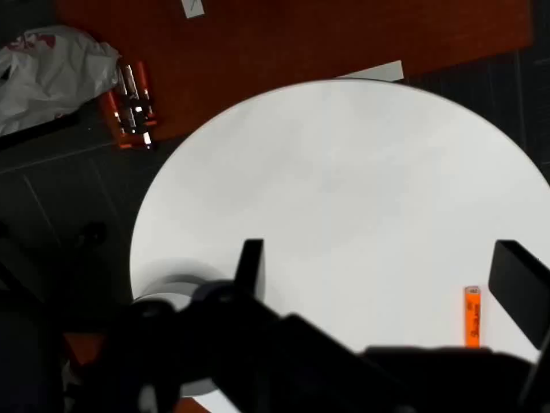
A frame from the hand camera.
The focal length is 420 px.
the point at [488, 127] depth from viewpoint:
0.48 metres
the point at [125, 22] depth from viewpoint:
1.19 metres
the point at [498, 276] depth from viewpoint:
0.15 metres
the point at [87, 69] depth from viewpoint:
1.16 metres
